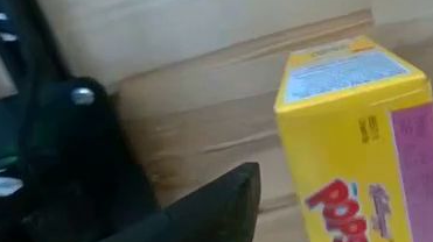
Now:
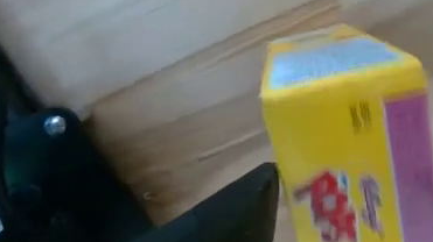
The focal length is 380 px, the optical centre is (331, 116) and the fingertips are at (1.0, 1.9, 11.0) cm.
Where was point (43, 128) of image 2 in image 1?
[71, 97]
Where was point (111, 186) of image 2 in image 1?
[124, 163]
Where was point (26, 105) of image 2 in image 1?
[58, 72]
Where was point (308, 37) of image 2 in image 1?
[329, 49]
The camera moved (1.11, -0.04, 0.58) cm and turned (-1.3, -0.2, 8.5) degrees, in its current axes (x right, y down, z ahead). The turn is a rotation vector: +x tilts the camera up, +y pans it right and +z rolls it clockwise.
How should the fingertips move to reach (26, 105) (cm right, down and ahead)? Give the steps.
In image 1: (58, 72)
Lens distortion: small
Corrected for the turn = (58, 72) rotated by (1.3, 0.2, -8.5) degrees = (55, 104)
Disparity in x = 55 − 26 = 29 px
Pixels from centre = 55 − 331 = -276 px
Depth = (focal length × move right − pixels from centre × move ahead) ÷ disparity = (380 × 1.11 − (-276) × 0.58) ÷ 29 = (421.8 − (-160.08)) ÷ 29 = 581.88 ÷ 29 = 20.1 cm
Right of the camera ≈ -16.4 cm
Down from the camera ≈ -0.6 cm
From the fingertips = (right, down, depth) − fingertips = (-16.4, -0.6, 20.1) − (1.0, 1.9, 11.0) = (-17.4, -2.5, 9.1) cm
Between the fingers? no
